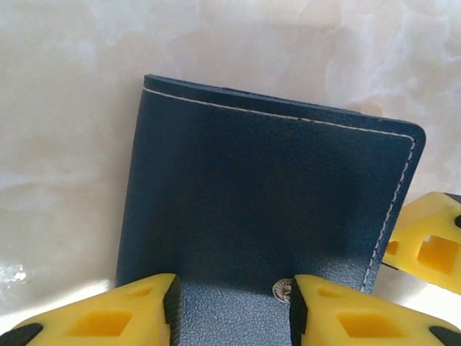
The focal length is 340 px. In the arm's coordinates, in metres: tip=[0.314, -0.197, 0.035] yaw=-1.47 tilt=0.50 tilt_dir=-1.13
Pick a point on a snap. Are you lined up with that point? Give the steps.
Snap: at (282, 289)
Spot straight below the gripper: (235, 290)
Error right in the image ≈ 0.012 m
Error up in the image ≈ 0.001 m
Image right, in the arm's axes = (cos(yaw), sin(yaw)) = (cos(-1.47), sin(-1.47)) = (0.101, -0.995)
Image up, in the arm's axes = (-sin(yaw), cos(yaw)) = (0.995, 0.101)
Move = error right * image right + error up * image up = 0.012 * (0.101, -0.995) + 0.001 * (0.995, 0.101) = (0.002, -0.012) m
New position = tip + move = (0.314, -0.197) + (0.002, -0.012) = (0.316, -0.209) m
Length of the move = sqrt(0.002^2 + (-0.012)^2) = 0.012 m
Lined up (within 0.02 m)? 0.012 < 0.02, so yes
